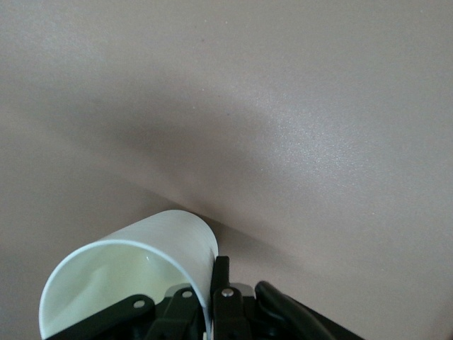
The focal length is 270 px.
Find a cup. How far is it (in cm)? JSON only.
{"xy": [165, 251], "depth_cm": 11.5}
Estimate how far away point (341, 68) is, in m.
0.17
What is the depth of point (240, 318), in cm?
9.4
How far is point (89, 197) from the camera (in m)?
0.18
